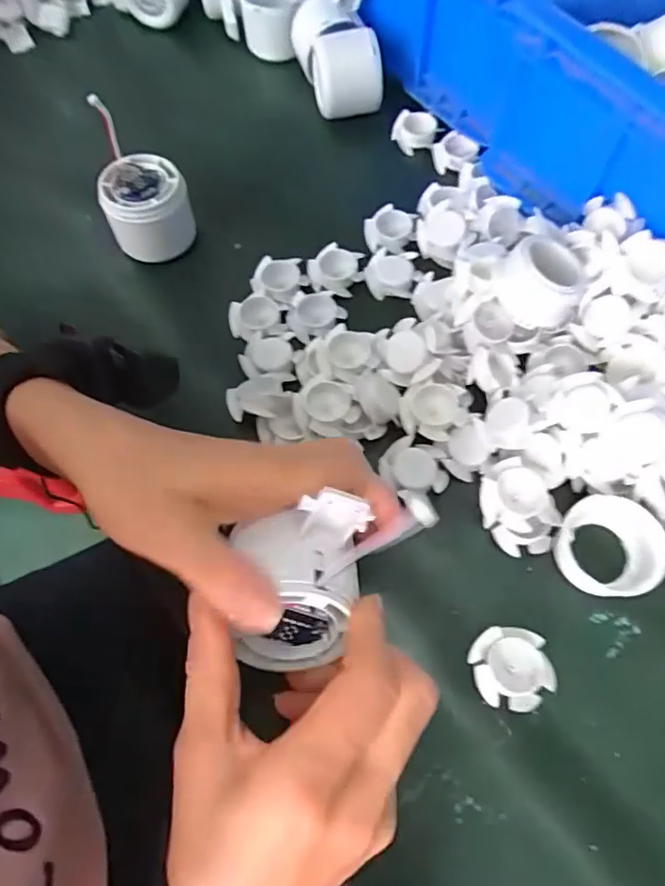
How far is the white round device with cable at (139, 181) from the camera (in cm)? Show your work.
Endpoints: (94, 94), (134, 260)
Real size ≈ 12.7 cm
Size in the image = √((134 − 94)² + (260 − 94)²) = 171 px
Focal length ≈ 560 px
Depth = focal length × real size / size in the image = 560 × 12.7 / 171 = 41.6 cm
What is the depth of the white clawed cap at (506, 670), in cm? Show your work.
Endpoints: (471, 670), (555, 671)
Real size ≈ 4.4 cm
Size in the image = √((555 − 471)² + (671 − 670)²) = 84 px
Depth = focal length × real size / size in the image = 560 × 4.4 / 84 = 29.3 cm
